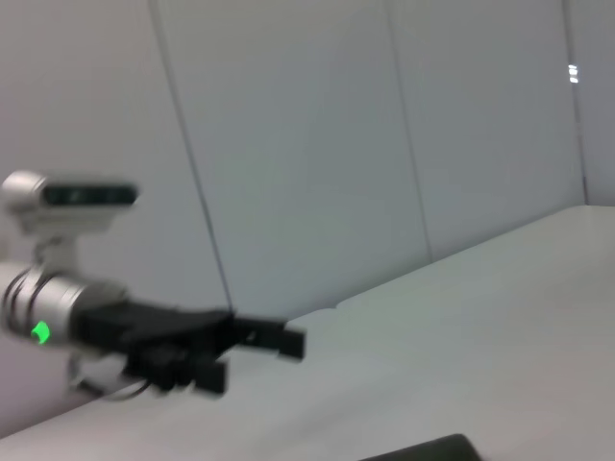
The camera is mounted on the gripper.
Where along the depth axis is the point at <81, 415>, counting from the camera (millimeters)? 778 mm
Looking from the camera, how much further away is the point at <13, 359> than the point at <570, 444> (millimeters)? 307 mm
Compare the point at <125, 41> with the point at <411, 119>: which one is closer to the camera? the point at <125, 41>
What's the depth to the point at <412, 304> (millimeters)? 876 mm
